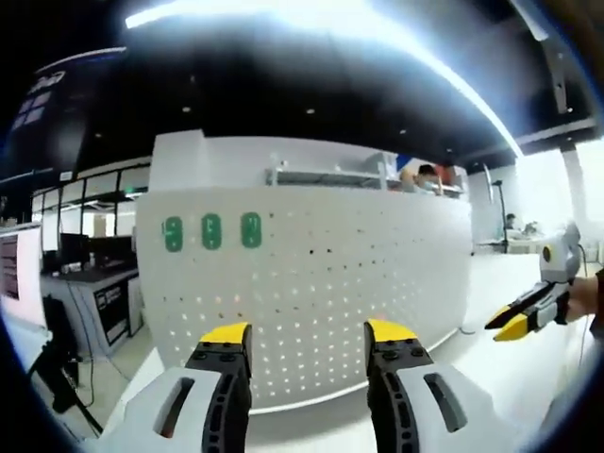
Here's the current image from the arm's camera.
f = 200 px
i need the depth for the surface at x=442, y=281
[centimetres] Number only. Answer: 37
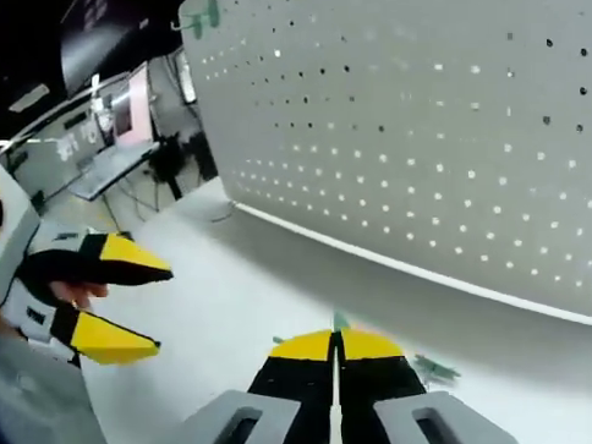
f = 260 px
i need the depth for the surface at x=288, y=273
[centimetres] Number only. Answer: 30
